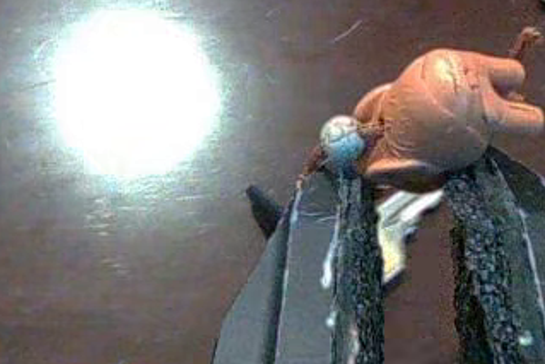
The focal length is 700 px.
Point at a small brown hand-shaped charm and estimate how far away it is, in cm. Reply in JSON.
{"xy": [434, 118], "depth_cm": 8.6}
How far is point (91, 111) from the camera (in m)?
0.16
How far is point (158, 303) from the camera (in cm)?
13.8
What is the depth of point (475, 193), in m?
0.09
